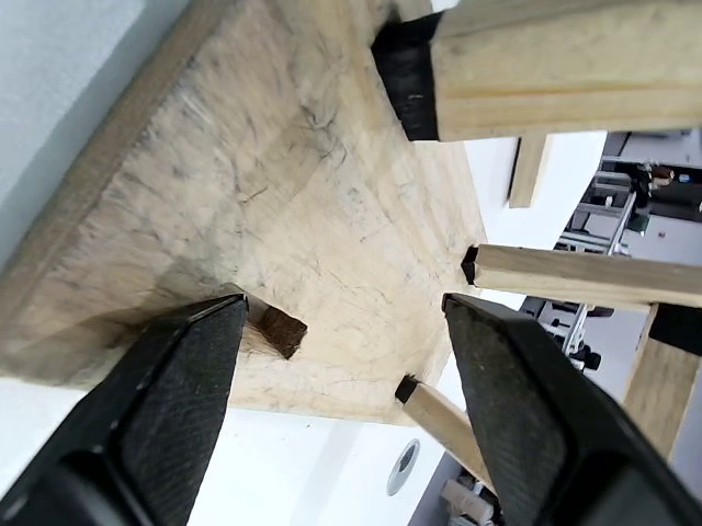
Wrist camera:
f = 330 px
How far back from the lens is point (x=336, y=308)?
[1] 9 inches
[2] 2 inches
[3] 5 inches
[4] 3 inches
[3]

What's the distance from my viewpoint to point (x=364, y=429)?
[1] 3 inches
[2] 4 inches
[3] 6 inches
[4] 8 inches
[4]

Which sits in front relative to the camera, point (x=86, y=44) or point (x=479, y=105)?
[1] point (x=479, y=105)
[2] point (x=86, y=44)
[2]

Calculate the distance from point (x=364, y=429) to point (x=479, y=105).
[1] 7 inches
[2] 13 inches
[1]

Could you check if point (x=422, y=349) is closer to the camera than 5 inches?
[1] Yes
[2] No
[2]

